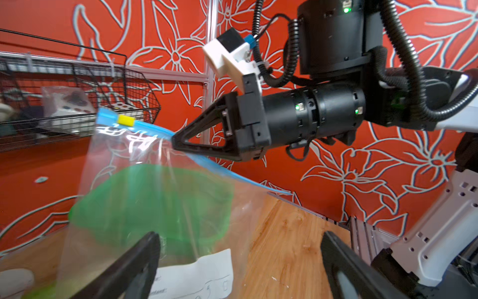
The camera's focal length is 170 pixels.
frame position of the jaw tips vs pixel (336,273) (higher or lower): Higher.
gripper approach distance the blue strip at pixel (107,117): 0.092 metres.
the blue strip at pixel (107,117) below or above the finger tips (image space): Above.
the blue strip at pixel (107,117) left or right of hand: Left.
